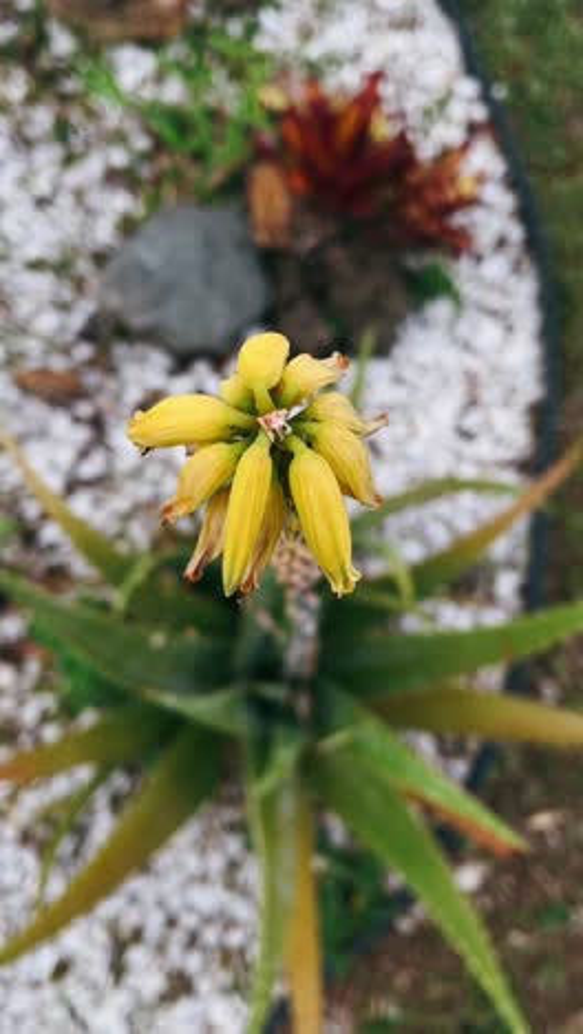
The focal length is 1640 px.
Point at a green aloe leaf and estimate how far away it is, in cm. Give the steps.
Position in the image: (416, 778)
Edges: (334, 714), (524, 849)
Size in pixels = sqrt((524 - 334)^2 + (849 - 714)^2) = 233 px
Real size ≈ 19.8 cm
Distance = focal length * real size / size in pixels = 1640 * 19.8 / 233 = 139.4 cm
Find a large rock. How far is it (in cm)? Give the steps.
Position in the image: (188, 281)
Edges: (100, 299), (259, 266)
Size in pixels = sqrt((259 - 100)^2 + (299 - 266)^2) = 162 px
Real size ≈ 19.3 cm
Distance = focal length * real size / size in pixels = 1640 * 19.3 / 162 = 195.4 cm
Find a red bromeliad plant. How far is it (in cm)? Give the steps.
Position in the image: (361, 166)
Edges: (268, 102), (460, 210)
Size in pixels = sqrt((460 - 268)^2 + (210 - 102)^2) = 220 px
Real size ≈ 24.8 cm
Distance = focal length * real size / size in pixels = 1640 * 24.8 / 220 = 184.9 cm
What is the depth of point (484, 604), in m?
1.994
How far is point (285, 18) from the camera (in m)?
2.145
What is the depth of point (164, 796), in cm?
151.1
